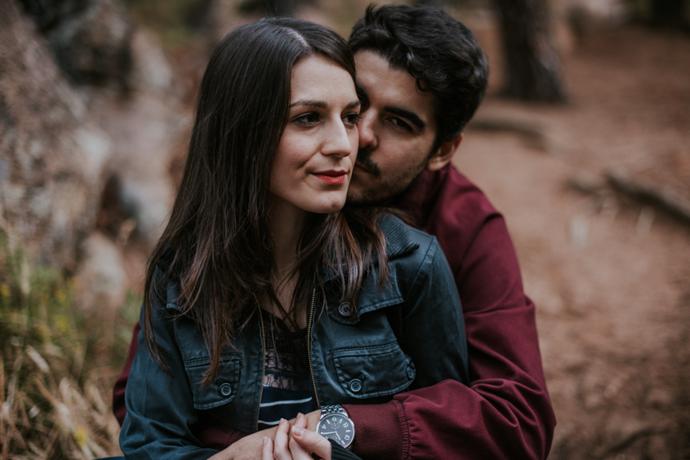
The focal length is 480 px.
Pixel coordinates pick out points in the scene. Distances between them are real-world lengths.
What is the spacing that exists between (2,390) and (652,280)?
15.6 feet

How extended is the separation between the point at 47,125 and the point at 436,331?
3050 mm

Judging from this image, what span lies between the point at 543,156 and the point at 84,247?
18.0ft

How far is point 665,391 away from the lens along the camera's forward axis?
10.3 ft

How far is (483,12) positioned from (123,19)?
32.3ft

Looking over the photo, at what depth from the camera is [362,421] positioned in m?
1.65

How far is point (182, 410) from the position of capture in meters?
1.74

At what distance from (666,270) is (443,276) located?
11.4ft

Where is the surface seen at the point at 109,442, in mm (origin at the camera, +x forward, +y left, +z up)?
(2576, 1269, -1144)

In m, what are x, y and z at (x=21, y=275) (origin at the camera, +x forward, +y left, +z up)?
(2.69, 1.82, -0.25)

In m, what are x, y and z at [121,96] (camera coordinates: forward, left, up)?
(5.38, 2.51, 1.50)

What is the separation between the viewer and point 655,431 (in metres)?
2.90

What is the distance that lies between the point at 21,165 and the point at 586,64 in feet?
32.5

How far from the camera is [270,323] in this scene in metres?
1.85

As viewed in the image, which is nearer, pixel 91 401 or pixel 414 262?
pixel 414 262

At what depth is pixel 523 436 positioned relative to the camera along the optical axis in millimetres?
1768

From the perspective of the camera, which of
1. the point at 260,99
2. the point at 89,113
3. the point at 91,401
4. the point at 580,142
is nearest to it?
the point at 260,99

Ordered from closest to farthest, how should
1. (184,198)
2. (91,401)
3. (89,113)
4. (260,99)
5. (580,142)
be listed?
1. (260,99)
2. (184,198)
3. (91,401)
4. (89,113)
5. (580,142)

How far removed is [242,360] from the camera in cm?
176

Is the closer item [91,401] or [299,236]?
[299,236]

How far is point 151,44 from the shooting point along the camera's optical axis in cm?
588

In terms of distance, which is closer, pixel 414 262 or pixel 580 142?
pixel 414 262

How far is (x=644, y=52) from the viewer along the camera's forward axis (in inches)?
371
